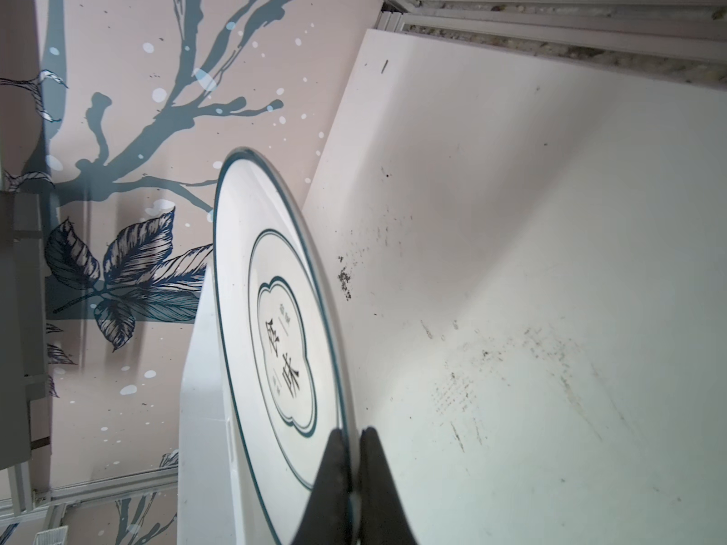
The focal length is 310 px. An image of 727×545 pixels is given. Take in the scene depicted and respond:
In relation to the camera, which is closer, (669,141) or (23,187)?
(669,141)

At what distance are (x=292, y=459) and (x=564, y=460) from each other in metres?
0.16

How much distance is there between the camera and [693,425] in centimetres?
15.2

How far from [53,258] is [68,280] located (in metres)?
0.04

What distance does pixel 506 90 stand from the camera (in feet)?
0.83

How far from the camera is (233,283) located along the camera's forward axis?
195 mm

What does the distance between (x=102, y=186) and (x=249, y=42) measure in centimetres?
29.9

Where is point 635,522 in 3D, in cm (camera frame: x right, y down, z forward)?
(14.1, 12.1, 16.5)

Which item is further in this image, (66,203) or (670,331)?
(66,203)

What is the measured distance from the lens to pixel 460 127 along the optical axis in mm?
289

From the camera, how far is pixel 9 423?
41.5 centimetres

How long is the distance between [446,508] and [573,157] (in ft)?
0.88

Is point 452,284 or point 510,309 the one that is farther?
point 452,284

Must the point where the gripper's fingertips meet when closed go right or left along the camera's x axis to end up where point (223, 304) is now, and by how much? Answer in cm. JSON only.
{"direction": "left", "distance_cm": 9.3}

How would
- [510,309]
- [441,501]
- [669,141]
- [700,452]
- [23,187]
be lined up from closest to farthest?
[700,452]
[669,141]
[510,309]
[441,501]
[23,187]

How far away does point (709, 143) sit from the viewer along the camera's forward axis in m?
0.16

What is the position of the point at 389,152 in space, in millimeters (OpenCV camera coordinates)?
(31, -137, 374)

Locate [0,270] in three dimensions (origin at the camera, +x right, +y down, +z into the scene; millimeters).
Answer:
(-390, -3, 314)

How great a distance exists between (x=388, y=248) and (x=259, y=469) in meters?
0.24

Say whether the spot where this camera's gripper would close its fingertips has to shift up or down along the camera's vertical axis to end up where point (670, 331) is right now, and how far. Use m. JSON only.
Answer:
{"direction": "up", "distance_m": 0.021}

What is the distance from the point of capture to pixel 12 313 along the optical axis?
13.43 inches

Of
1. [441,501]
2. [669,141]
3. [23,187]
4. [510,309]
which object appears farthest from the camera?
[23,187]

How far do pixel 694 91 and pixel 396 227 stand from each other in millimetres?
231

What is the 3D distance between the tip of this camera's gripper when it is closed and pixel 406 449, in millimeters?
235

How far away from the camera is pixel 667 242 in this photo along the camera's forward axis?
0.17 metres

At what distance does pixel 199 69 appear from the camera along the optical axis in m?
0.41

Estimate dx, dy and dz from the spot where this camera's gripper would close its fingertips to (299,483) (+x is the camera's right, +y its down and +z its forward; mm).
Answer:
(-29, 52, 62)
